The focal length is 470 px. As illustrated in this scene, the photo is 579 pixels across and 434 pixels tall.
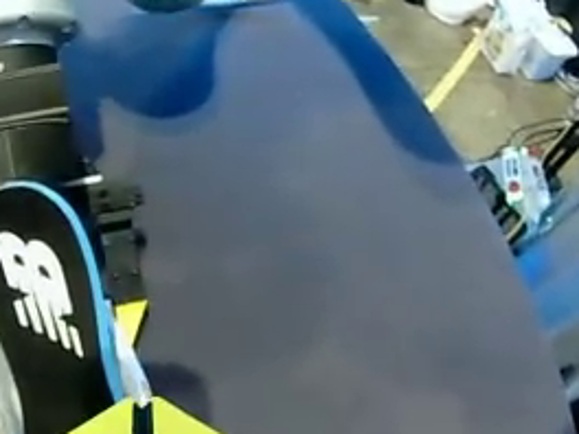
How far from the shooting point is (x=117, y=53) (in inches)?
16.86

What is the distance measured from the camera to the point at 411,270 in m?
0.381

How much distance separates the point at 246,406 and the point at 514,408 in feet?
0.776

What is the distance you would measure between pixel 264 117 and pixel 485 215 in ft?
0.777

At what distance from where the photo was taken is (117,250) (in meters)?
0.259

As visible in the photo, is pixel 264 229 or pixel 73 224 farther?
pixel 264 229

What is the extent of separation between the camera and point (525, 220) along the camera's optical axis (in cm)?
98.8

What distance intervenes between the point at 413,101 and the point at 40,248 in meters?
0.419

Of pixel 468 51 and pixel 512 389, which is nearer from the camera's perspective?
pixel 512 389

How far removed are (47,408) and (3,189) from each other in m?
0.111

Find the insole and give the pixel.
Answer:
(44, 312)

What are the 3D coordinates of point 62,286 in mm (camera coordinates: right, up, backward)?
(-93, -29, -175)

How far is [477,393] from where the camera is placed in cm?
34.4

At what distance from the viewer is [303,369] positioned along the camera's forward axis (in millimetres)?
320

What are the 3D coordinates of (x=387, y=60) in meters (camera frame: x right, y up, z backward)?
(0.122, 0.177, -0.513)

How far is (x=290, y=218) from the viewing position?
0.377 meters

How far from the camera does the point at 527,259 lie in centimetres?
77.5

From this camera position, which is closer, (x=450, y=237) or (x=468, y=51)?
(x=450, y=237)
